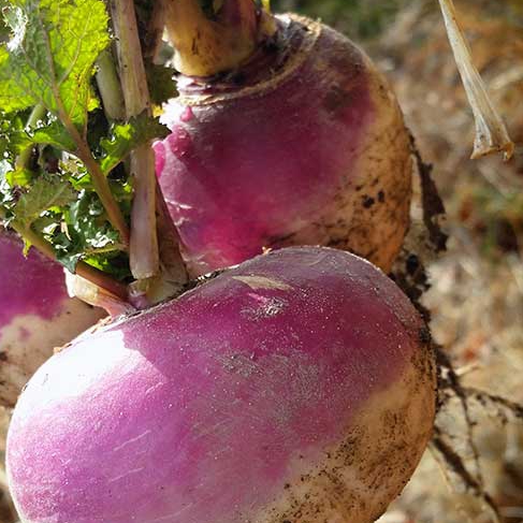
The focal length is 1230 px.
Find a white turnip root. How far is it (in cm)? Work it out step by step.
Pixel: (226, 427)
Opposite edges: (19, 514), (429, 337)
Size in pixels = √((429 − 19)² + (514 − 337)²) = 447 px
True size ≈ 10.3 cm
Depth = focal length × true size ÷ size in pixels = 1230 × 10.3 ÷ 447 = 28.3 cm
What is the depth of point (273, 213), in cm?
33.7
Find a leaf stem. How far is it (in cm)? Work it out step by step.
Pixel: (95, 173)
Opposite edges: (55, 91), (128, 245)
Size in pixels = √((128 − 55)² + (245 − 91)²) = 170 px
True size ≈ 4.0 cm
Depth = focal length × true size ÷ size in pixels = 1230 × 4.0 ÷ 170 = 28.9 cm
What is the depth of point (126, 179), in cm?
30.6
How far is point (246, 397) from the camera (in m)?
0.276
